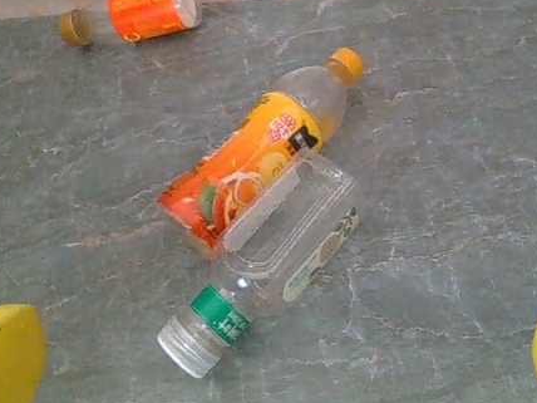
- In a Cartesian frame with y pointing up over the image, would subtracting the y of the orange cap @ (346, 67) from the y of the white cap @ (190, 347) give a negative or positive number?
- Negative.
- In the camera view, does sliding the white cap @ (190, 347) toward the orange cap @ (346, 67) mean moving it right or left?
- Right.
- If you subtract the horizontal image position of the white cap @ (190, 347) from that of the orange cap @ (346, 67), measured from the left edge, is the result positive?
- Yes.
